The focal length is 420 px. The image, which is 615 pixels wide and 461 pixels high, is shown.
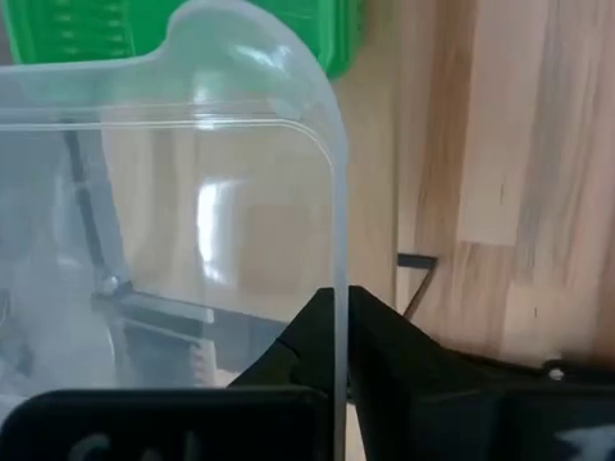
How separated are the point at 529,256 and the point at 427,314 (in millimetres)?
99

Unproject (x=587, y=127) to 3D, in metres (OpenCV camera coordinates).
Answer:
(0.192, -0.071, 0.286)

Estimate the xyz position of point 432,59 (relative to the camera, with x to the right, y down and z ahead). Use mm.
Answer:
(94, -129, 314)

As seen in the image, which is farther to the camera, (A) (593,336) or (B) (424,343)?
(A) (593,336)

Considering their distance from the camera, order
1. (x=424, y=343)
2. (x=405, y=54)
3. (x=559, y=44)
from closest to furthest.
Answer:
(x=424, y=343), (x=559, y=44), (x=405, y=54)

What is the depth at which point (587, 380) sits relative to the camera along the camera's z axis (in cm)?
31.9

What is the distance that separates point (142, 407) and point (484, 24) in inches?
13.16

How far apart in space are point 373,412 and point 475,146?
0.286 metres

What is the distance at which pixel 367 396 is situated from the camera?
80 millimetres

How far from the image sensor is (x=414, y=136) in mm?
335

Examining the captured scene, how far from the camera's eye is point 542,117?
0.295 meters

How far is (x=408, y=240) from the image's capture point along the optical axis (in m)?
0.363

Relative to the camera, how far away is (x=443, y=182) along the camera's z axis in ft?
1.104

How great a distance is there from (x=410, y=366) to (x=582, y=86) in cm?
29.9

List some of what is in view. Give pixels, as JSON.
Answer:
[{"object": "clear basket", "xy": [130, 243]}]

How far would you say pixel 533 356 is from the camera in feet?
1.137

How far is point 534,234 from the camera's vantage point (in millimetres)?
320

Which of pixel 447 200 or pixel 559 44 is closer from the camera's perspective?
pixel 559 44
